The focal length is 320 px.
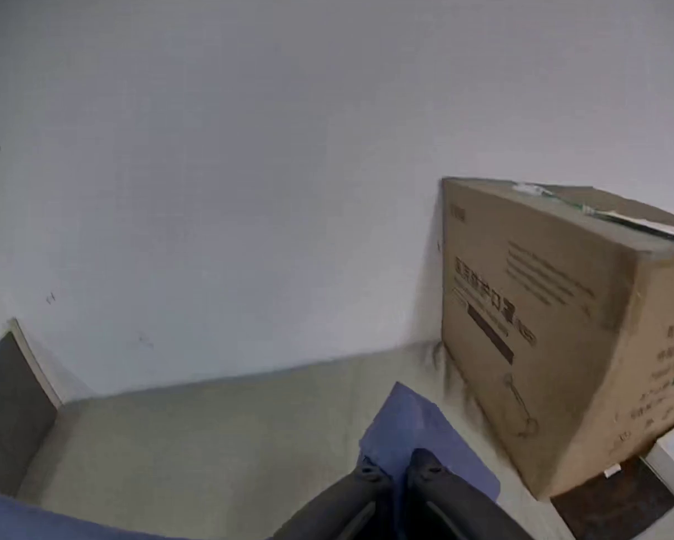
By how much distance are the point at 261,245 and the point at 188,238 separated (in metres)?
0.20

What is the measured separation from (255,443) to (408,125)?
33.66 inches

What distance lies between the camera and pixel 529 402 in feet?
1.49

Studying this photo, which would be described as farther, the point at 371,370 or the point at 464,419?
the point at 371,370

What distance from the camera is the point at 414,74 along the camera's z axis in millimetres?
683

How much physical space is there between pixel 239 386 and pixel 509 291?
2.535 ft

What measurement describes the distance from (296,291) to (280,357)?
0.22m

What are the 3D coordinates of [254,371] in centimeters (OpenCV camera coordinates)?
(-26.5, 30.6, 93.8)

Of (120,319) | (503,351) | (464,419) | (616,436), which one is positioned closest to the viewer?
(616,436)

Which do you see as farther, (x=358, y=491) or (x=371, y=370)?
(x=371, y=370)

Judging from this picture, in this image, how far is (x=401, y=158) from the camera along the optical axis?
2.505 feet

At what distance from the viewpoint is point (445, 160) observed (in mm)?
768

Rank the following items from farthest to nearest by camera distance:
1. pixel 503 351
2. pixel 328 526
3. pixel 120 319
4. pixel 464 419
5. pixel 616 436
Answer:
pixel 120 319
pixel 464 419
pixel 503 351
pixel 616 436
pixel 328 526

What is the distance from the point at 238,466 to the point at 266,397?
9.10 inches

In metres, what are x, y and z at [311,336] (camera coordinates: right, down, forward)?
(-0.078, 0.194, 0.918)

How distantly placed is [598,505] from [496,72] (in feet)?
3.44

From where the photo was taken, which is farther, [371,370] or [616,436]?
[371,370]

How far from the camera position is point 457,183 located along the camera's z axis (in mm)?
721

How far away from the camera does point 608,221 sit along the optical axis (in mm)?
341

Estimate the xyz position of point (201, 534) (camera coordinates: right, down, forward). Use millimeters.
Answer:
(-303, 495, 446)

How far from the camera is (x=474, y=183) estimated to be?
70.4 centimetres

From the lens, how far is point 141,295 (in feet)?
2.71

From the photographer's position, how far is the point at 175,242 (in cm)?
79.0
